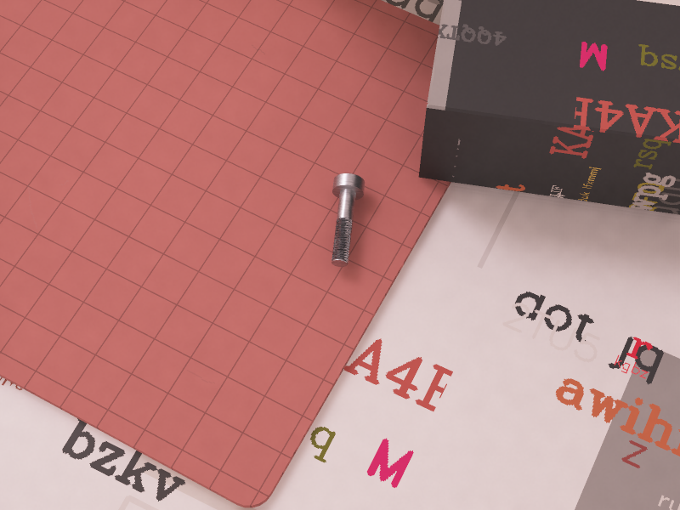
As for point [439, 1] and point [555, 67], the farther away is point [439, 1].
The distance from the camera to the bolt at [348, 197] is 44.3 centimeters.
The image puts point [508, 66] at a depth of 42.0 centimeters.
